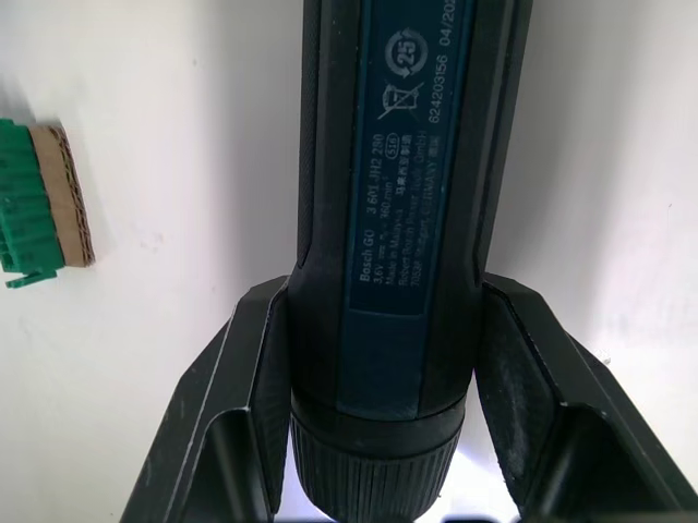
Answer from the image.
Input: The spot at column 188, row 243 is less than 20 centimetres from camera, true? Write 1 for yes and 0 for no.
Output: 1
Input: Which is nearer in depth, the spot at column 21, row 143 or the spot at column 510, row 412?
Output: the spot at column 510, row 412
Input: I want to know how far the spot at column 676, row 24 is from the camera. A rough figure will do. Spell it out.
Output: eight centimetres
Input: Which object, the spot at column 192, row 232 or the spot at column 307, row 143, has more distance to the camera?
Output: the spot at column 192, row 232
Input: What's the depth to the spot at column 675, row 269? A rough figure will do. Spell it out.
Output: ten centimetres
